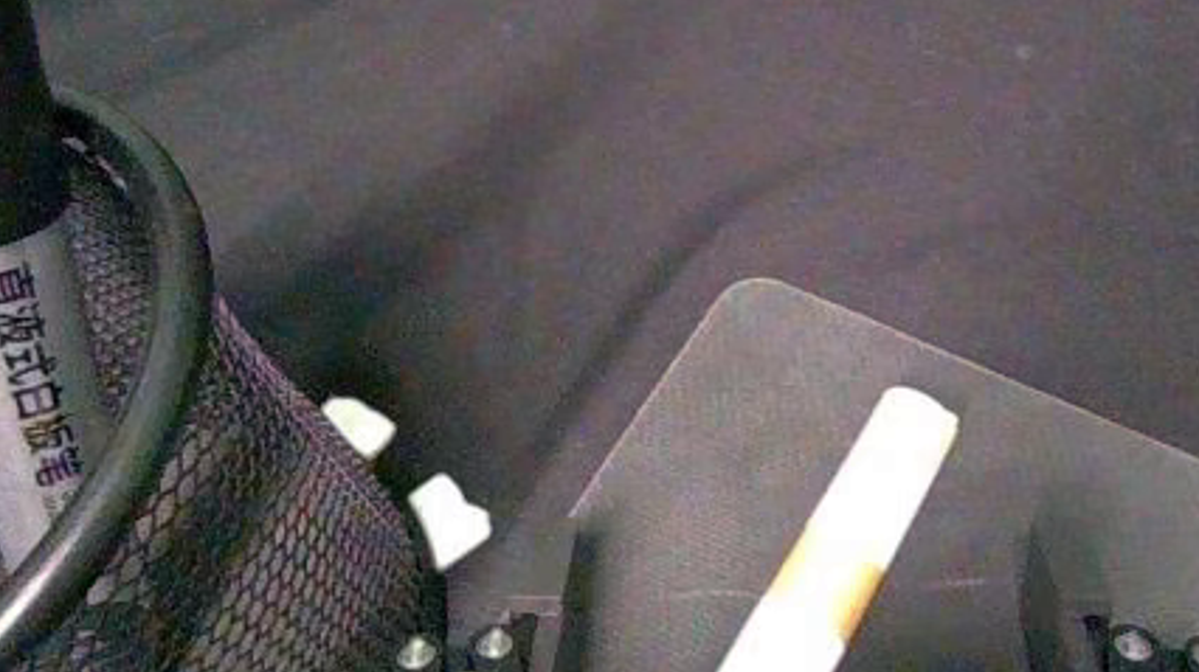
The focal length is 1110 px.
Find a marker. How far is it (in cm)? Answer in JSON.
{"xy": [851, 535], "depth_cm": 18.4}
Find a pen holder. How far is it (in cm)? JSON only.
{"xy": [139, 375], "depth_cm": 10.6}
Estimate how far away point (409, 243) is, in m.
0.236
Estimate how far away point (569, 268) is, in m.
0.229
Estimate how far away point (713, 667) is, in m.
0.177
